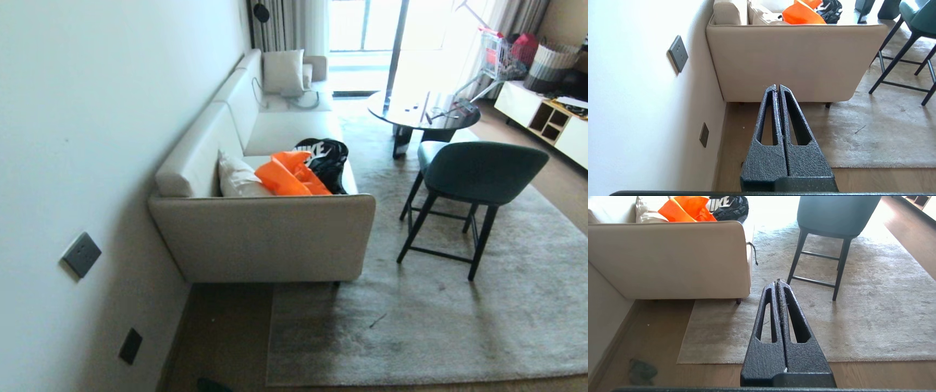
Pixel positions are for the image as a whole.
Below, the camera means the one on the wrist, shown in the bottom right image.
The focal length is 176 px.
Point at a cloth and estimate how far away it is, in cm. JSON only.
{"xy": [641, 371], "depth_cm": 101.0}
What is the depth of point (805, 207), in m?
0.923
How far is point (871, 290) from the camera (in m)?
1.385
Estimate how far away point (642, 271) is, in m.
0.968
